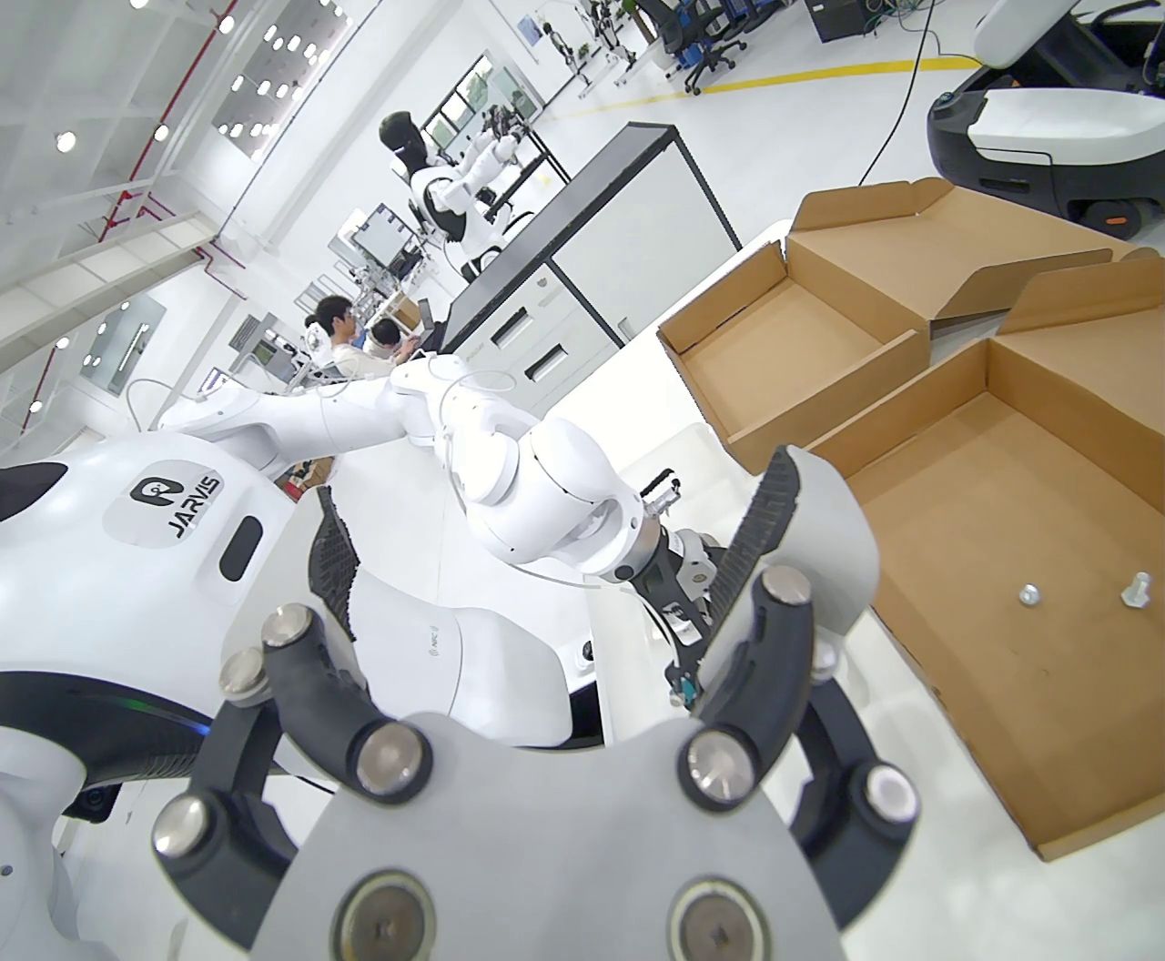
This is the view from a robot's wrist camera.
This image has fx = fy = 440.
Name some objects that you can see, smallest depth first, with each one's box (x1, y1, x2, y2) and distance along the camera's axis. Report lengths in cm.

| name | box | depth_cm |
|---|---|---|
| silver metal bolt | [337, 872, 436, 961] | 4.2 |
| silver metal bolt | [685, 729, 756, 804] | 5.5 |
| silver metal bolt | [761, 565, 812, 606] | 7.4 |
| silver metal bolt | [261, 603, 311, 648] | 7.8 |
| open brown cardboard box | [659, 178, 1157, 473] | 59.9 |
| gray cabinet | [444, 123, 740, 415] | 92.9 |
| white humanoid robot | [379, 111, 518, 280] | 165.0 |
| black box | [805, 0, 876, 42] | 258.2 |

